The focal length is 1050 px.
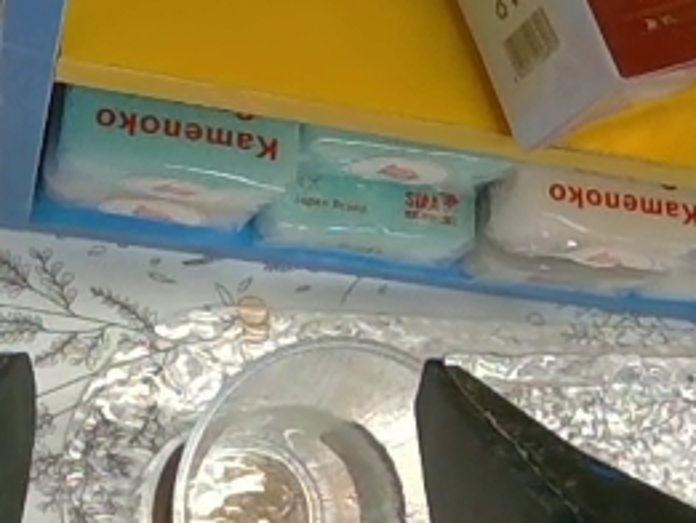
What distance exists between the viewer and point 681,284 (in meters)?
0.39

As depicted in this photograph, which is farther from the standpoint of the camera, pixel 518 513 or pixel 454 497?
pixel 454 497

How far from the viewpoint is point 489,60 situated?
0.24m

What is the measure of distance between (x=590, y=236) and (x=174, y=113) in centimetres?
13.7

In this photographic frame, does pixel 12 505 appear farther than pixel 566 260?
No

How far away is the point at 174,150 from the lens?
0.978ft

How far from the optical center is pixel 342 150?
32.0cm

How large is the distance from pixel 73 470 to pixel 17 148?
11.7 centimetres

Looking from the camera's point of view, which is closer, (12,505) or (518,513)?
(518,513)

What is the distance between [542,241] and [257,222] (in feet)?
0.30

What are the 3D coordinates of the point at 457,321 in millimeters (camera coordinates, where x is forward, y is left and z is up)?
(390, -39, -22)

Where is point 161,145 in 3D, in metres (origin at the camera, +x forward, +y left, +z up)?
(0.297, 0.054, 0.033)

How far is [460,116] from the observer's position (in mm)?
243

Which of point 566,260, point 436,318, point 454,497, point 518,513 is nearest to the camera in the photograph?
point 518,513

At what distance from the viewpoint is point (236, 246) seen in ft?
1.17

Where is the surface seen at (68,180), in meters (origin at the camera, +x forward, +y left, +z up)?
(0.309, 0.084, 0.025)

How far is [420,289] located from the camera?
38.9 centimetres

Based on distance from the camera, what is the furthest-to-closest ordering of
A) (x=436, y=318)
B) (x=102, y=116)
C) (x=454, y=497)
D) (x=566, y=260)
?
1. (x=436, y=318)
2. (x=566, y=260)
3. (x=102, y=116)
4. (x=454, y=497)

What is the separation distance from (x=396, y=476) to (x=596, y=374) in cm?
13.6

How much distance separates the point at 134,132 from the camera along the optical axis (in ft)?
0.97

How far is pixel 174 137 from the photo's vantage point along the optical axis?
0.978 ft

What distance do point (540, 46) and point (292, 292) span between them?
169 millimetres

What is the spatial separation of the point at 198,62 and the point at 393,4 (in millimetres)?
49
